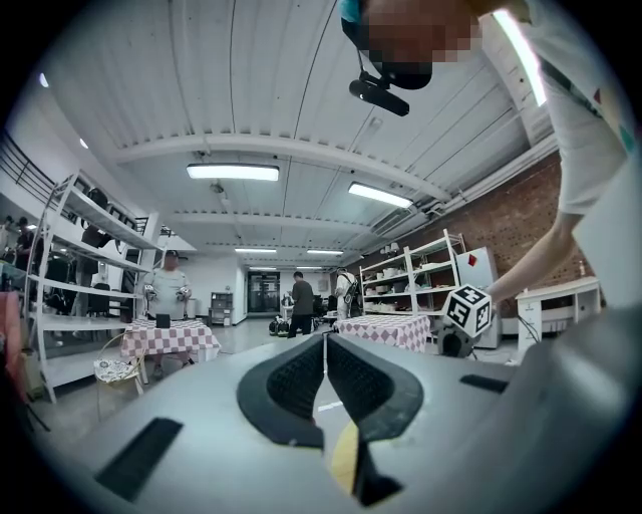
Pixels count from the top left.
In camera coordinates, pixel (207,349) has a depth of 114.1 centimeters.
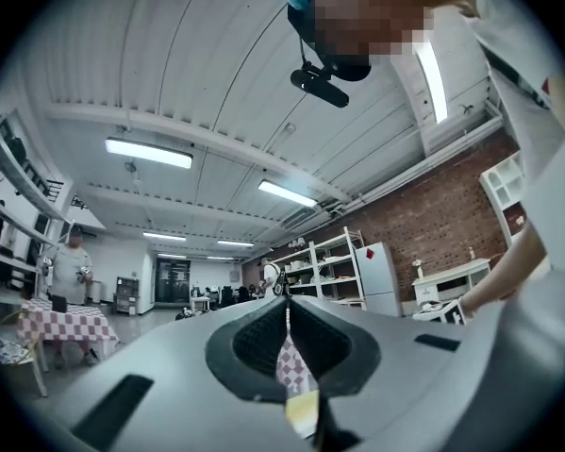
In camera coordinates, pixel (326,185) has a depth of 273.0 centimeters.
